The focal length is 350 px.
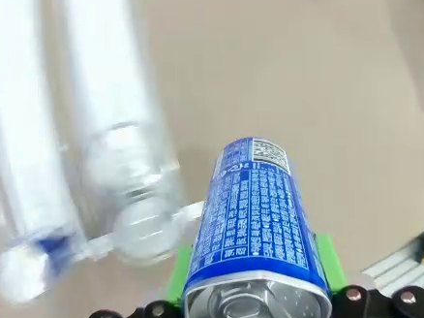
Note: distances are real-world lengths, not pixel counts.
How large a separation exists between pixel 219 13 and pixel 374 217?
0.362 m

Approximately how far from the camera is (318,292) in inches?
3.73

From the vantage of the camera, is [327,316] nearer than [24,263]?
Yes

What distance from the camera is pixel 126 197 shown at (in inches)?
10.42

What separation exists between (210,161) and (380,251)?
290 mm

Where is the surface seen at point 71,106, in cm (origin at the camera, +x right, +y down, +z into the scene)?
(-16.8, -6.2, 39.0)

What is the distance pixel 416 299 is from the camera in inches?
3.53

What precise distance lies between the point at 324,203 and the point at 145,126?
0.253m

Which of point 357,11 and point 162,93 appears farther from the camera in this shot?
point 357,11

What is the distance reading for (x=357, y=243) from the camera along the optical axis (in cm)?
46.0

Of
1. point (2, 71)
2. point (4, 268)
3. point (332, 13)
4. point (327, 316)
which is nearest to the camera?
point (327, 316)

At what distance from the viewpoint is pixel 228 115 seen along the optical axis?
1.413 ft

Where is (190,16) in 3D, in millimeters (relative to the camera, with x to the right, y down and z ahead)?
(-30, -184, 427)

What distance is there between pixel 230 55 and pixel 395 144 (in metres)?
0.283

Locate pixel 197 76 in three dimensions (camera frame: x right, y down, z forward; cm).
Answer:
(-2.0, -10.2, 42.5)

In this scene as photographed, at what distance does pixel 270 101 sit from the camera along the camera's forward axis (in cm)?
44.3

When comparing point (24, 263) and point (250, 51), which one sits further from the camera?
point (250, 51)

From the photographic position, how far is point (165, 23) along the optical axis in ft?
1.376

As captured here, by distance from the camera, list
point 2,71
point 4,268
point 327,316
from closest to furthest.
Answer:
point 327,316 → point 4,268 → point 2,71

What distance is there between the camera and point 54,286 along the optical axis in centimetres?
37.7

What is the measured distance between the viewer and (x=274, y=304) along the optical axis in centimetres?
9.8

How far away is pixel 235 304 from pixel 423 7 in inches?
25.31

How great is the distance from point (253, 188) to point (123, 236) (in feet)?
0.486
